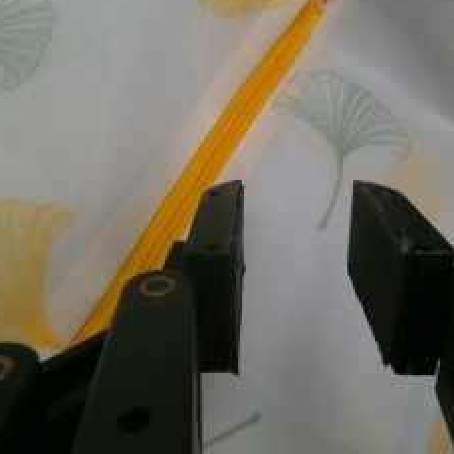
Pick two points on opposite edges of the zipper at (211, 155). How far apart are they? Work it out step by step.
Real size ~ 1.1 cm
Endpoints: (198, 147), (225, 165)
Size in pixels = sqrt((225 - 198)**2 + (165 - 147)**2) = 32 px
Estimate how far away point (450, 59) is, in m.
0.201
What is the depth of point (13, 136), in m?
0.129
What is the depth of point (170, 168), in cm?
14.3
